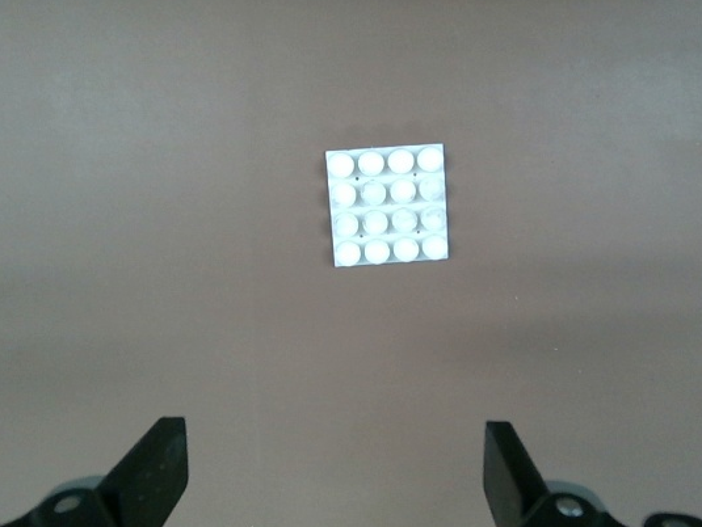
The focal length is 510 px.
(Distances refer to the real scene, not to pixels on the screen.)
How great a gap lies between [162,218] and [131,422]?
9.61 inches

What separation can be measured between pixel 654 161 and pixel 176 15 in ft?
1.77

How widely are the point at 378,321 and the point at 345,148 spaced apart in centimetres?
19.7

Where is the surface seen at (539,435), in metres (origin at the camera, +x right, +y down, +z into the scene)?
(0.227, 0.207, 0.604)

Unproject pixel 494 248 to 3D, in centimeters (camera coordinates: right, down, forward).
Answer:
(16.1, -1.7, 56.5)

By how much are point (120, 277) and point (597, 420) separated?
0.58m

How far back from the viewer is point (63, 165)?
55.4 centimetres

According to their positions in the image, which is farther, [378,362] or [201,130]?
[378,362]

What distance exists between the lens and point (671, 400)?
594 millimetres

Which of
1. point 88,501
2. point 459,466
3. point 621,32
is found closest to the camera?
point 88,501

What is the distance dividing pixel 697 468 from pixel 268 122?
0.66m

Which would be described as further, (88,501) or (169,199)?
(169,199)

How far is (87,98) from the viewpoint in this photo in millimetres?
541

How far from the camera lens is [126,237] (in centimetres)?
56.7

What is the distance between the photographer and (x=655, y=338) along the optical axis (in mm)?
581

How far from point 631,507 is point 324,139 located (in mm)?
582

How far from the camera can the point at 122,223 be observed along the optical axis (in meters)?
0.56

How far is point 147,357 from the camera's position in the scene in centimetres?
59.2

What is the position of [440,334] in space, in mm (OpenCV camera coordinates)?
(103, 82, 584)

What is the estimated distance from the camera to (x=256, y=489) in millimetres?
620

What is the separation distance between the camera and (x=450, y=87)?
0.53 m

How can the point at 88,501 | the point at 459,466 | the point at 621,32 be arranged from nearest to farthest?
the point at 88,501 < the point at 621,32 < the point at 459,466
